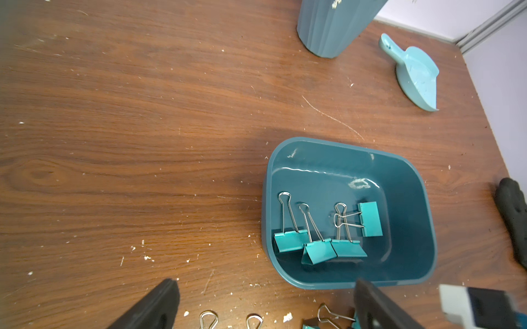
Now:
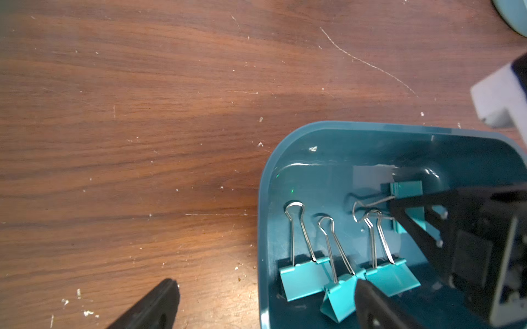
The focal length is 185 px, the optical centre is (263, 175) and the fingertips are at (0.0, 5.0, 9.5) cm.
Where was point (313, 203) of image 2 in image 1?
[296, 194]
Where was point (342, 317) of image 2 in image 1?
[316, 262]
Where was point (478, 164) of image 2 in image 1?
[397, 175]
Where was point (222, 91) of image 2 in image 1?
[244, 125]
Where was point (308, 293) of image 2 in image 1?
[293, 249]
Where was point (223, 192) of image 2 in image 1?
[242, 185]
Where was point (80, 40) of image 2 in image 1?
[164, 91]
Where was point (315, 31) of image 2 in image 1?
[299, 97]
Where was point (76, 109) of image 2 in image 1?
[157, 127]
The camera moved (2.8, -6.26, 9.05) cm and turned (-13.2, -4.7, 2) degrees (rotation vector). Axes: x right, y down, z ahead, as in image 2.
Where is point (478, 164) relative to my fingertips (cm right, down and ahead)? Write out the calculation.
Match in image 1: (397, 175)
Lens distortion: small
Corrected for the turn = (397, 175) rotated by (13.2, 4.7, -2) degrees = (426, 125)
Parallax in x = 426 − 478 = -52 px
Pixels from centre = 426 − 263 = 163 px
Depth = (focal length × move right − pixels from centre × move ahead) / parallax = (185 × 2.8 − 163 × 9.05) / (-52) = (518 − 1475.15) / (-52) = -957.15 / (-52) = 18.4 cm
Right of the camera = (x − centre x) × depth / focal length = (478 − 263) × 18.4 / 185 = 21.4 cm
Down from the camera = (y − centre y) × depth / focal length = (164 − 175) × 18.4 / 185 = -1.1 cm
From the fingertips = (right, down, depth) − fingertips = (21.4, -1.1, 18.4) − (0.0, 5.0, 9.5) = (21.4, -6.1, 8.9) cm
Would the fingertips close on that exact spot? no
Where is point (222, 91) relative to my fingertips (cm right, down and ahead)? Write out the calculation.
Match in image 1: (244, 125)
Lens distortion: small
Corrected for the turn = (244, 125) rotated by (13.2, 4.7, -2) degrees = (256, 76)
Parallax in x = 256 − 222 = 34 px
Pixels from centre = 256 − 263 = -7 px
Depth = (focal length × move right − pixels from centre × move ahead) / parallax = (185 × 2.8 − (-7) × 9.05) / 34 = (518 − (-63.35)) / 34 = 581.35 / 34 = 17.1 cm
Right of the camera ≈ -3.8 cm
Down from the camera ≈ -7.3 cm
From the fingertips = (right, down, depth) − fingertips = (-3.8, -7.3, 17.1) − (0.0, 5.0, 9.5) = (-3.8, -12.3, 7.6) cm
Would the fingertips close on that exact spot? no
